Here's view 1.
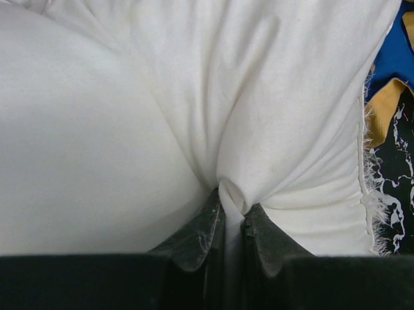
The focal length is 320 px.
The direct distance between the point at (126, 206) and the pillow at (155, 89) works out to 6.7 cm.
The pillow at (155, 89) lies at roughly 17.8 cm from the camera.
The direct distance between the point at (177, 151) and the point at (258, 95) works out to 6.2 cm.
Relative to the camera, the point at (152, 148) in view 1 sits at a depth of 18.0 cm.
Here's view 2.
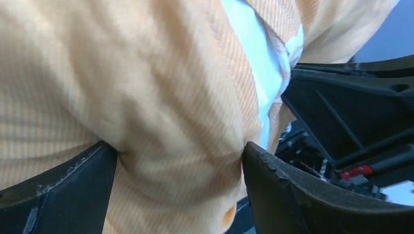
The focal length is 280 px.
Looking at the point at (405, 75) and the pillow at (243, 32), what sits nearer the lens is the pillow at (243, 32).
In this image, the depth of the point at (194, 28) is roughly 10.7 cm.
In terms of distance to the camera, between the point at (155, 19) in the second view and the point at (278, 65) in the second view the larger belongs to the point at (278, 65) in the second view.
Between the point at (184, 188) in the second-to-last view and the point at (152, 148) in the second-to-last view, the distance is 2.8 cm.
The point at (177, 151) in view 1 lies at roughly 18.3 cm from the camera.
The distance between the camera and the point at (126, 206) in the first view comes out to 17.9 cm.
